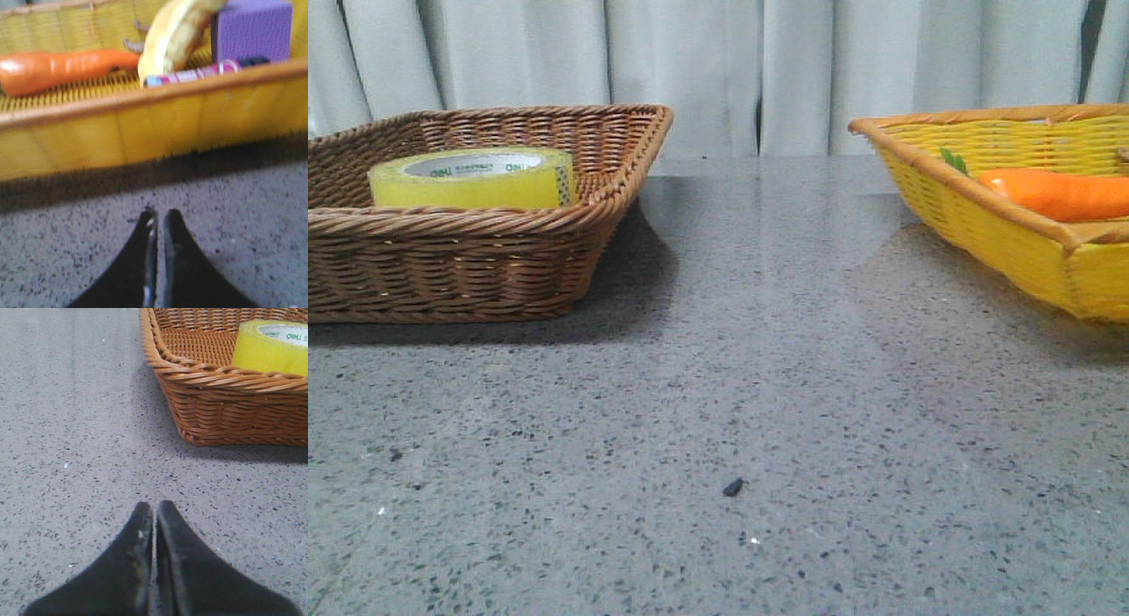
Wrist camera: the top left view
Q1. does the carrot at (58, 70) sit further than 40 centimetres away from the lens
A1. no

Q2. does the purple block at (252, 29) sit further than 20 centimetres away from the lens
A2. yes

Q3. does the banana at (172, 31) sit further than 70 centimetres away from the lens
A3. no

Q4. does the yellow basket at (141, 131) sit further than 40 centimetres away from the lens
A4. no

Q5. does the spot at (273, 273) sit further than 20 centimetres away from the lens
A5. no

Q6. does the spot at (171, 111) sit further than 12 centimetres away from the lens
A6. yes

